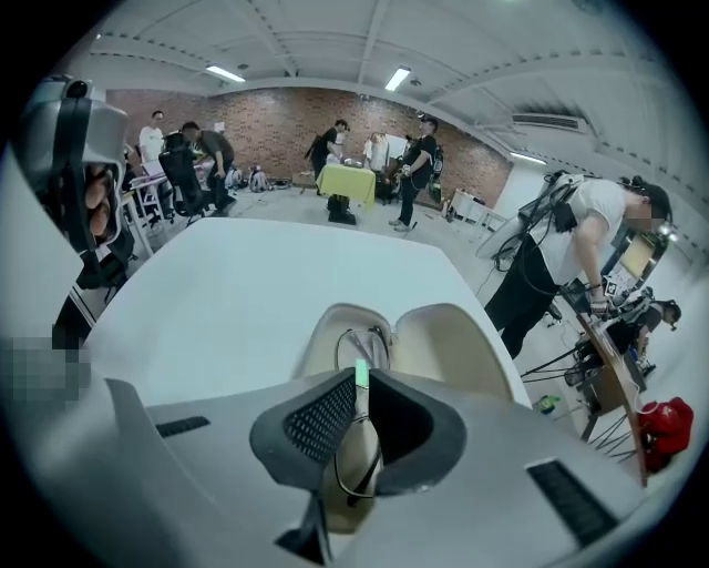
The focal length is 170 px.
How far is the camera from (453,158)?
3620 millimetres

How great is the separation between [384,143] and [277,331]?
451.8cm

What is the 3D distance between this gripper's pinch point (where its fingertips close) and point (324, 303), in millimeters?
113

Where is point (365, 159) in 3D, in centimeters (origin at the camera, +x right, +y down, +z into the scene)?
(16.9, -313.7, 347.4)

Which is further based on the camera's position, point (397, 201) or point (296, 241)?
point (397, 201)

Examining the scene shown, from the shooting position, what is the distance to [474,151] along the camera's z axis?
11.268ft

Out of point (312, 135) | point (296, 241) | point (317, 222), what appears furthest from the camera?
point (312, 135)

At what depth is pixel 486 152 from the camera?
11.157 feet

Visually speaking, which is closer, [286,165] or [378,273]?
[378,273]

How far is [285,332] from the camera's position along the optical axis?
168 mm

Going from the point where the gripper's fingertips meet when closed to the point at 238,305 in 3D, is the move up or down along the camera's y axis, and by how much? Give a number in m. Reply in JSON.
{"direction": "up", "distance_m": 0.033}

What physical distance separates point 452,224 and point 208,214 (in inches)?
192.31

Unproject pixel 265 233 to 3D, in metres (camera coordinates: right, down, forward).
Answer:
(-0.184, -0.110, 0.300)

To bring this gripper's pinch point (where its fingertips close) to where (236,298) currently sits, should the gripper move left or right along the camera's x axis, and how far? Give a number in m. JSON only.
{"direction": "left", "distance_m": 0.145}

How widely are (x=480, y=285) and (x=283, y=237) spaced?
2473 millimetres

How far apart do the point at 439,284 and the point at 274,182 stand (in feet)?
15.332

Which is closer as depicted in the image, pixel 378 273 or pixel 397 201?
pixel 378 273

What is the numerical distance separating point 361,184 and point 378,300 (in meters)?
2.141

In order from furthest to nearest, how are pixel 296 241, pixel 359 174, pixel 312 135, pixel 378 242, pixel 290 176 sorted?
1. pixel 290 176
2. pixel 312 135
3. pixel 359 174
4. pixel 378 242
5. pixel 296 241

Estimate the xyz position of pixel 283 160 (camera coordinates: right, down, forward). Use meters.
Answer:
(-1.944, -3.331, 3.517)

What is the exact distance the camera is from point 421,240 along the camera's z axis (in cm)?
257.2

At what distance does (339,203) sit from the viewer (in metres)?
2.527

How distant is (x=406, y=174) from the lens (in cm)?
200.7

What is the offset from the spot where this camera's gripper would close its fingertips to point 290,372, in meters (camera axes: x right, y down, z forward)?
(-0.055, 0.024, 0.033)

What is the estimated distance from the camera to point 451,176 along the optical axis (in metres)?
3.955

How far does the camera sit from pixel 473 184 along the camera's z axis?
4.044 m

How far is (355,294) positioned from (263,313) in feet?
0.390
